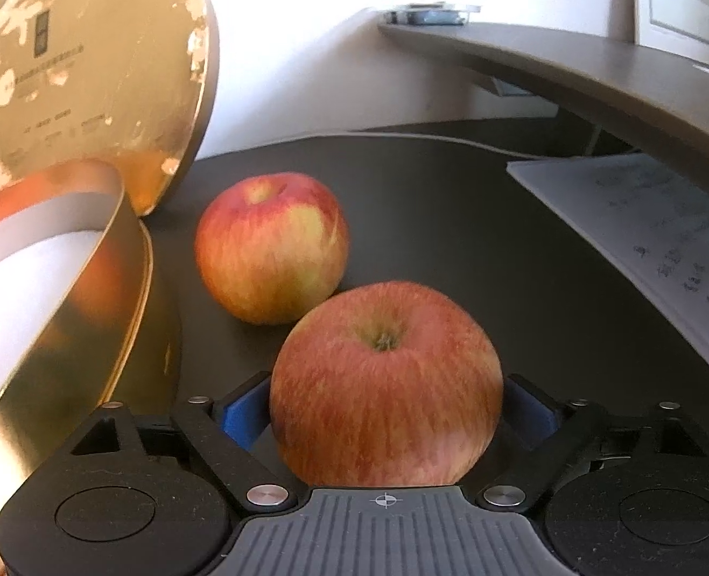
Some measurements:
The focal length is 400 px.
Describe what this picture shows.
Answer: A black gripper holds a reddish apple above a dark tabletop, with another red and yellow apple behind it, a round gold container and its lid on the left, and a sheet of paper under a raised shelf on the right.
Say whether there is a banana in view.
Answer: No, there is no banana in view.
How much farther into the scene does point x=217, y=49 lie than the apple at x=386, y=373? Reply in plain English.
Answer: 20.1 centimeters more distance.
